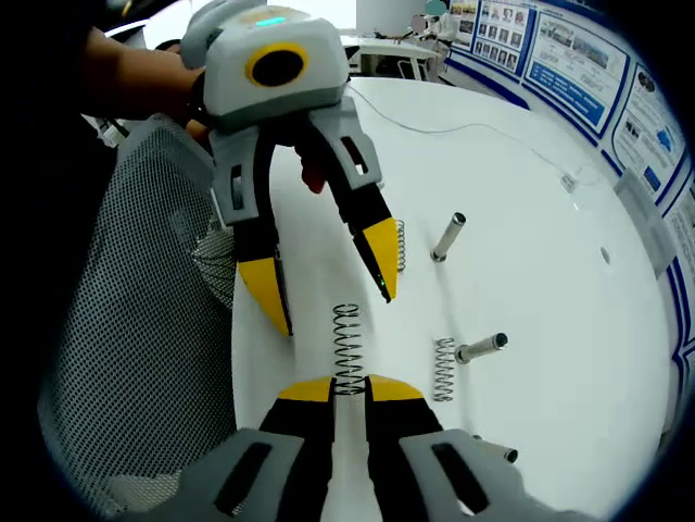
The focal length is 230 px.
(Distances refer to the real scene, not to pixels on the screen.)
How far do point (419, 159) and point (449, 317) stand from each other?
22.5 cm

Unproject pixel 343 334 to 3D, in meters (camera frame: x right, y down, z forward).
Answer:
(-0.006, 0.052, 0.177)

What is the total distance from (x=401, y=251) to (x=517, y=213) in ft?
0.64

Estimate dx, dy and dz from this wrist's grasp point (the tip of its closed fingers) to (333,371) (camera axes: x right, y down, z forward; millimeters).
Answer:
(-18, 17, 39)

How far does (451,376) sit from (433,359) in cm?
2.2

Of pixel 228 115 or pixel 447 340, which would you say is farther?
pixel 447 340

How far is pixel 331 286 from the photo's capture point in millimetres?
199

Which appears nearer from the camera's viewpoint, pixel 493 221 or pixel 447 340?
pixel 447 340

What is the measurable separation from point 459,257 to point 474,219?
6.3 centimetres

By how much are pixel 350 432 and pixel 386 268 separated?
0.411 feet

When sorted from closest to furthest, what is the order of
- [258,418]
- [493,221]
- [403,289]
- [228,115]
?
[228,115] < [258,418] < [403,289] < [493,221]

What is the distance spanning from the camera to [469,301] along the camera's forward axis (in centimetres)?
19.1

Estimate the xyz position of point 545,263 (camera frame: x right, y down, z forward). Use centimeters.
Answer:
(24.3, -0.7, 21.2)

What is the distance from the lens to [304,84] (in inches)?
3.36

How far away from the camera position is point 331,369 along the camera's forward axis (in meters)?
0.17

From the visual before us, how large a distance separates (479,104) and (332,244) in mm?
646

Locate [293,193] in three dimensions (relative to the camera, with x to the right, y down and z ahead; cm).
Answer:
(-6.8, -8.9, 25.4)

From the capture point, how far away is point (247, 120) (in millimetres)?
98

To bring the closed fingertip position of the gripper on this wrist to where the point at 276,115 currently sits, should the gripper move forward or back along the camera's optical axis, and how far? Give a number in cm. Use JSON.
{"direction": "back", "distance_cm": 2.1}

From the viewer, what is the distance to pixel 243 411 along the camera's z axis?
0.14m

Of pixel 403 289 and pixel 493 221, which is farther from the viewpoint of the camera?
pixel 493 221

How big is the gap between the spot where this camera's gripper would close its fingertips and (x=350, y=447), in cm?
7.3

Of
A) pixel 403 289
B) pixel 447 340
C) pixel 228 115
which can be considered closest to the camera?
pixel 228 115

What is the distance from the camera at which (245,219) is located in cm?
11.0

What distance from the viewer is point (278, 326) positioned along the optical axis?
119mm

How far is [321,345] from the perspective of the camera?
0.17 metres

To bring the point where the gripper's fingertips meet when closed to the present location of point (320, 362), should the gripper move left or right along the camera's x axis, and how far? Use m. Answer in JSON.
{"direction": "left", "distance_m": 0.028}
